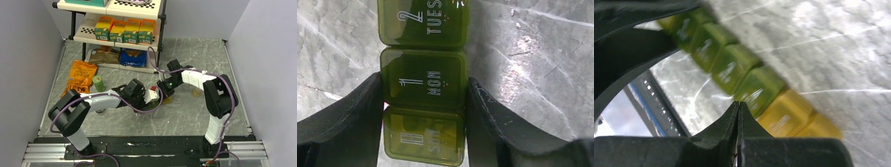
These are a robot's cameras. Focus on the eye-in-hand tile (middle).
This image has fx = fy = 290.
fingertips to the containers at (423, 10), forward component along the approach axis only (centimeters)?
1.0 cm
